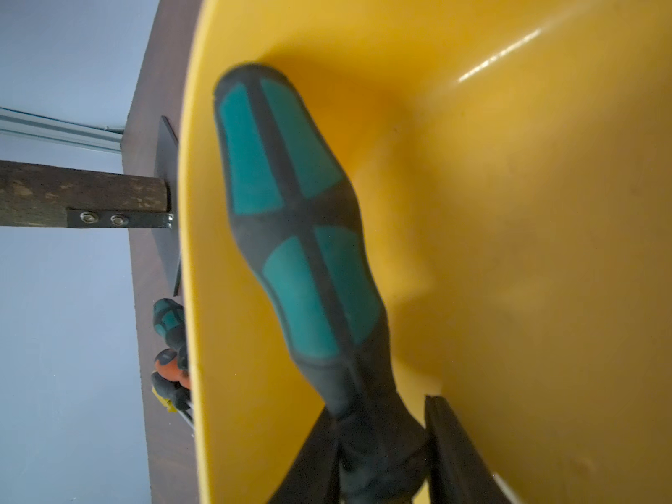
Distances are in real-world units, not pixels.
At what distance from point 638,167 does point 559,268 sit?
28 mm

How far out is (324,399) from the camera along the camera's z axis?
0.229ft

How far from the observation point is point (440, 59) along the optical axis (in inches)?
3.18

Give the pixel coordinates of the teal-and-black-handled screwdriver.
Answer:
[295, 227]

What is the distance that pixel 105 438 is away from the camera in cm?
55.3

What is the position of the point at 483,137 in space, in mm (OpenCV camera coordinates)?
(45, -33, 80)

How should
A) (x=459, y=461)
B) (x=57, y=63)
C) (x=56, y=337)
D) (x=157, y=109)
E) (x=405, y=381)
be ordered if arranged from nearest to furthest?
(x=459, y=461) < (x=405, y=381) < (x=157, y=109) < (x=57, y=63) < (x=56, y=337)

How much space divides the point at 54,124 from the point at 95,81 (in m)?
0.148

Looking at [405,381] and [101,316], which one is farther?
[101,316]

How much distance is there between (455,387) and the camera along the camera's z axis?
97mm

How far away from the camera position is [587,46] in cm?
6.0

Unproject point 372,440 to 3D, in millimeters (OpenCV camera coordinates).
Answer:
(9, 42, 67)

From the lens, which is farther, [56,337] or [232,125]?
[56,337]

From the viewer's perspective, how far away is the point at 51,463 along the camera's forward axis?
1.699 feet

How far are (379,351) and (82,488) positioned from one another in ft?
2.365

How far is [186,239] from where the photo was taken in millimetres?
94

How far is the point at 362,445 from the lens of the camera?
67 mm
